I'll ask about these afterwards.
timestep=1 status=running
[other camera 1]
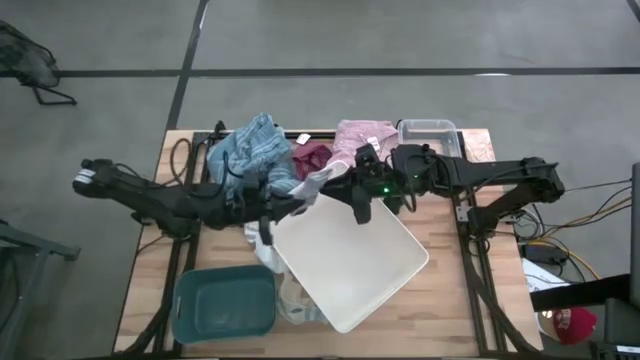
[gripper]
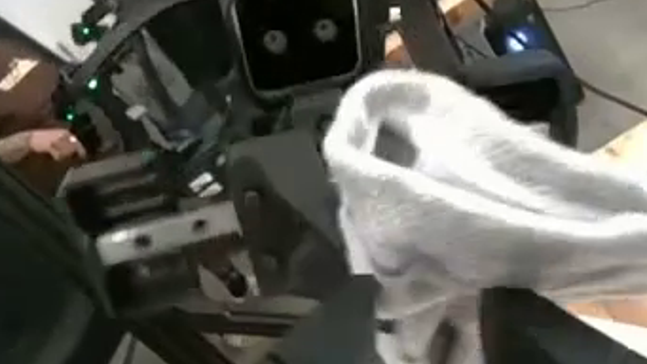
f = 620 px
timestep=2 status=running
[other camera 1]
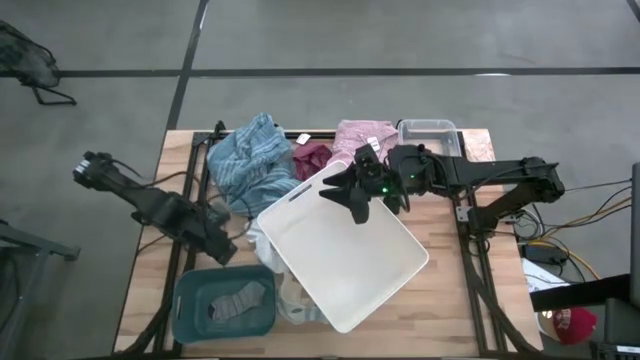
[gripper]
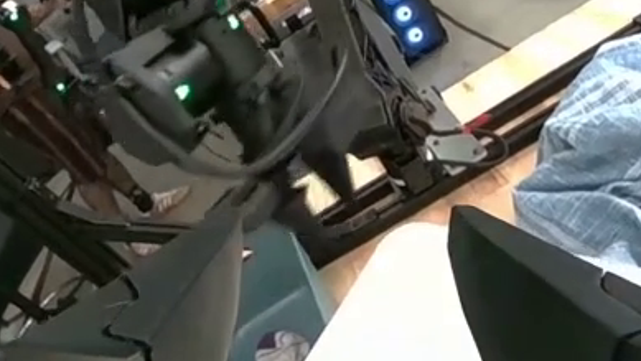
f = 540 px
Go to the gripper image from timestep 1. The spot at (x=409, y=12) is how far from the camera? 25.5 in
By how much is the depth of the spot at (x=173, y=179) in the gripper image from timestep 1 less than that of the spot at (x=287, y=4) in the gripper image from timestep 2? 49.8 in
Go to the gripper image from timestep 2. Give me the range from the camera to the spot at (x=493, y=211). 23.5 in
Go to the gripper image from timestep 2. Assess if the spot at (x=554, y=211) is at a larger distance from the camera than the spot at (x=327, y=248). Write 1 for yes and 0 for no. 0
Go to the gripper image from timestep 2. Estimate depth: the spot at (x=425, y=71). 91.6 in
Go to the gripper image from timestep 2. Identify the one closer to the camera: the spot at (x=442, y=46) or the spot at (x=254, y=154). the spot at (x=254, y=154)
